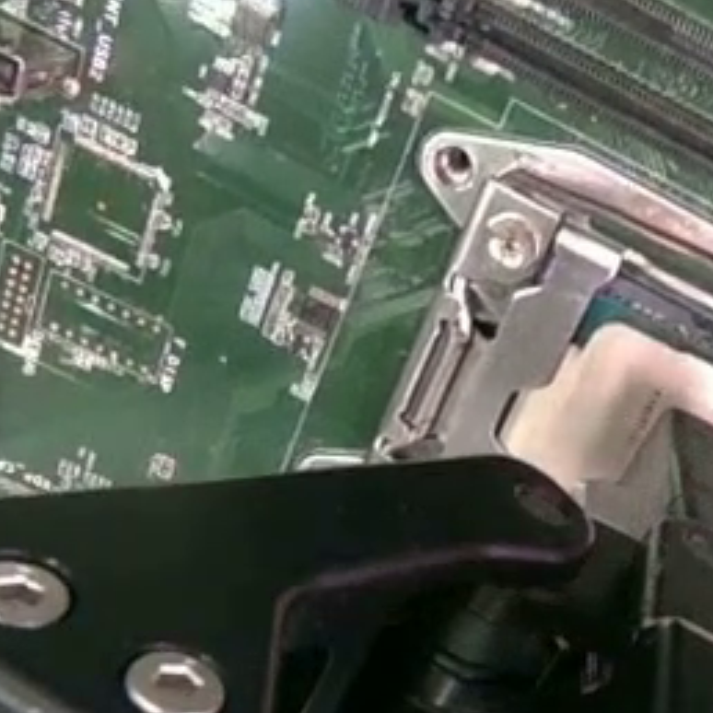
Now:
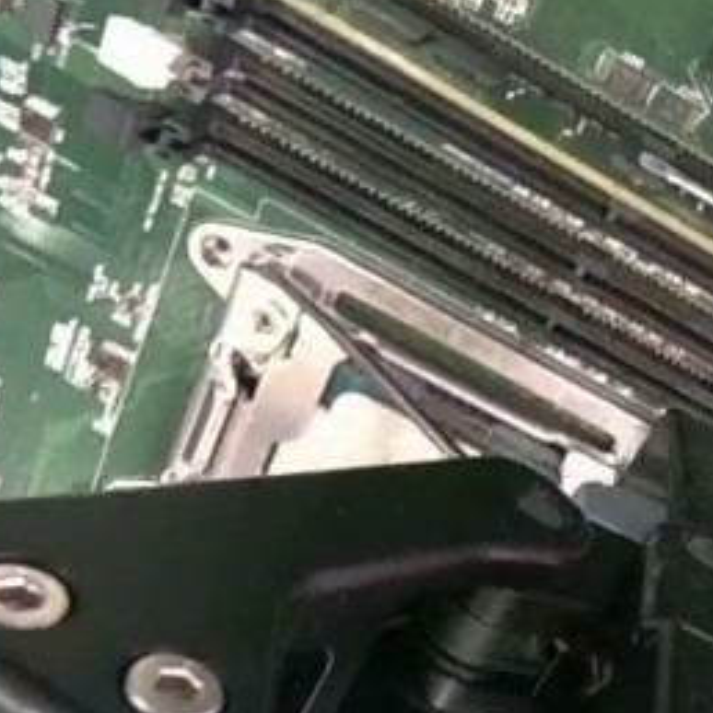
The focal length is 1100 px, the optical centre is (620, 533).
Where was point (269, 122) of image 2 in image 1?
[527, 5]
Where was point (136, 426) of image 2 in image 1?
[341, 388]
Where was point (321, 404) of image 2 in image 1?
[574, 341]
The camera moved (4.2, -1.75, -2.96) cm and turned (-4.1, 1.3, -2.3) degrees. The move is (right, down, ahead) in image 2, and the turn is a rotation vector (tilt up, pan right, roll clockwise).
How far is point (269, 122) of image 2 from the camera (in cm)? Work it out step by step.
Match in image 1: (527, 5)
Lens distortion: small
With the camera's turn undone = (527, 5) rotated by (4.1, -1.3, 2.3) degrees = (522, -101)
Disparity in x = 522 - 269 = 253 px
Pixels from centre = 522 - 620 = -98 px
Depth = (focal length × move right - pixels from centre × move ahead) / disparity = (1100 × 4.2 - (-98) × (-2.96)) / 253 = (4620 - 290.08) / 253 = 4329.92 / 253 = 17.1 cm
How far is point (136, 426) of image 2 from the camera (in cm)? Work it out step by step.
Match in image 1: (341, 388)
Lens distortion: small
With the camera's turn undone = (341, 388) rotated by (4.1, -1.3, 2.3) degrees = (318, 294)
Disparity in x = 318 - 136 = 182 px
Pixels from centre = 318 - 620 = -302 px
Depth = (focal length × move right - pixels from centre × move ahead) / disparity = (1100 × 4.2 - (-302) × (-2.96)) / 182 = (4620 - 893.92) / 182 = 3726.08 / 182 = 20.5 cm
